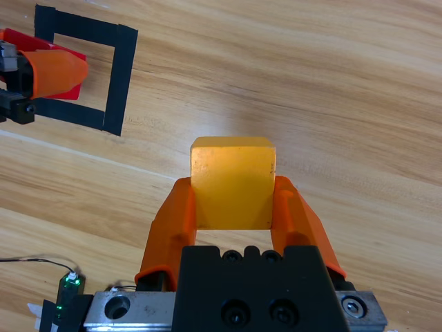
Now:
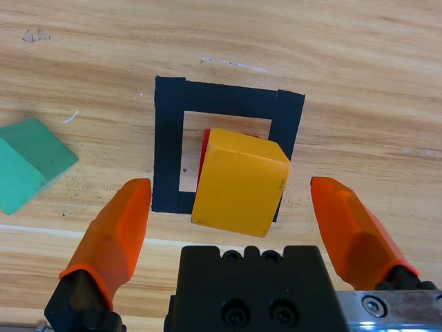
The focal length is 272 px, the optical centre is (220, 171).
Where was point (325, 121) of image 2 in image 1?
[154, 53]
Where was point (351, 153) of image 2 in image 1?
[175, 82]
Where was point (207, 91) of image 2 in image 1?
[70, 20]
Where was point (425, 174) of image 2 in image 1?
[238, 110]
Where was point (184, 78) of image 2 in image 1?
[54, 8]
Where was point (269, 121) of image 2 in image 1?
[113, 48]
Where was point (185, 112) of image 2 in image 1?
[54, 34]
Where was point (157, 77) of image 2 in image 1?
[36, 5]
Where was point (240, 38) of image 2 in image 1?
out of view
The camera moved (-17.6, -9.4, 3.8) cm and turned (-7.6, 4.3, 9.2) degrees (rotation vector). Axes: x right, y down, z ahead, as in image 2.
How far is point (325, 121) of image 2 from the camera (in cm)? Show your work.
Same point in image 1: (154, 53)
Lens distortion: small
With the camera's turn undone = (154, 53) rotated by (7.6, -4.3, -9.2) degrees = (104, 19)
Shift in x = 104 − 325 = -221 px
Pixels from centre = 104 − 220 = -116 px
Depth = (focal length × move right − pixels from centre × move ahead) / shift = (272 × (-17.6) − (-116) × 3.8) / (-221) = (-4787.2 − (-440.8)) / (-221) = -4346.4 / (-221) = 19.7 cm
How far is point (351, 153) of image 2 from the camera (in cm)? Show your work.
Same point in image 1: (175, 82)
Lens distortion: small
With the camera's turn undone = (175, 82) rotated by (7.6, -4.3, -9.2) degrees = (133, 49)
Shift in x = 133 − 351 = -218 px
Pixels from centre = 133 − 220 = -87 px
Depth = (focal length × move right − pixels from centre × move ahead) / shift = (272 × (-17.6) − (-87) × 3.8) / (-218) = (-4787.2 − (-330.6)) / (-218) = -4456.6 / (-218) = 20.4 cm
